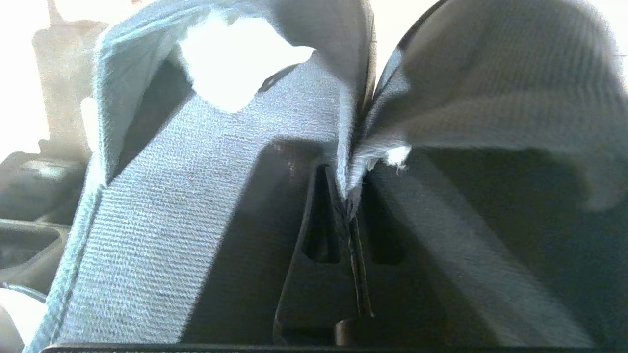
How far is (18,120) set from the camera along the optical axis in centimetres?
42.9

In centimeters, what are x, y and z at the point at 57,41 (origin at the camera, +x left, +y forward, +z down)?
(31.7, 38.6, -17.0)

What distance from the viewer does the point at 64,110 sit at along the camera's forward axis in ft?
1.39

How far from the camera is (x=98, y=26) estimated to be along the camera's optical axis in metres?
0.38

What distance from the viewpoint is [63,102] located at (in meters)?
0.42

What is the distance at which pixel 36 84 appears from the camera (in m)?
0.41

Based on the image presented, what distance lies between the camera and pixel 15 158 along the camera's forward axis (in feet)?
1.48

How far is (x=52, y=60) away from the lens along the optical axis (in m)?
0.40

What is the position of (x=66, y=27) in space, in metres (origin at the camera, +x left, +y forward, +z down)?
(0.300, 0.379, -0.184)

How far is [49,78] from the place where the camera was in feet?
1.33

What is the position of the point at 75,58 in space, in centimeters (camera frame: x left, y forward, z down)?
(30.1, 39.4, -15.2)

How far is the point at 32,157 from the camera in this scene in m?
0.45
